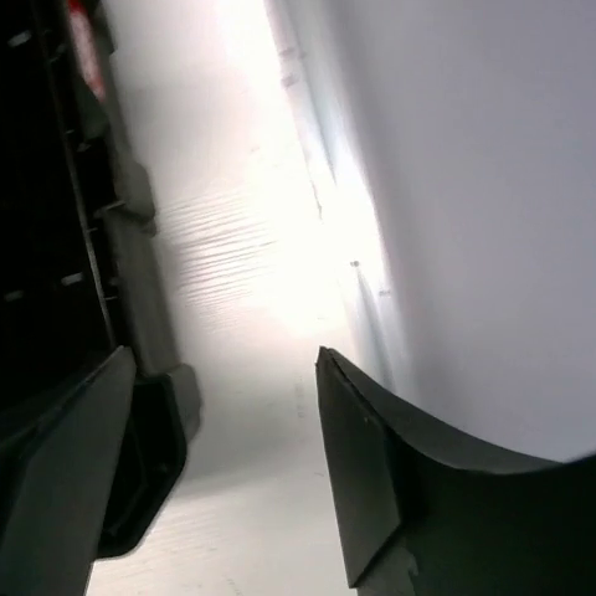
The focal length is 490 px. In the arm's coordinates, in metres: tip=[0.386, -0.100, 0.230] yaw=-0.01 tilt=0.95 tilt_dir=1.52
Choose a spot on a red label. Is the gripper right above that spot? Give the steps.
Red label: pixel (80, 21)
Spot straight below the gripper: (223, 346)
Offset right in the picture ≈ -0.067 m
Offset up in the picture ≈ 0.150 m
Picture right, in the arm's axes = (cos(yaw), sin(yaw)) = (cos(-0.01), sin(-0.01)) = (1.000, -0.010)
Picture up, in the arm's axes = (-sin(yaw), cos(yaw)) = (0.010, 1.000)
Move = offset right · picture right + offset up · picture up = -0.067 · (1.000, -0.010) + 0.150 · (0.010, 1.000) = (-0.066, 0.151) m
Goal = tip + move = (0.386, -0.100) + (-0.066, 0.151) = (0.320, 0.051) m
Distance to move = √((-0.066)² + 0.151²) = 0.165 m
Lined up (within 0.02 m)? 0.165 ≥ 0.02, so no
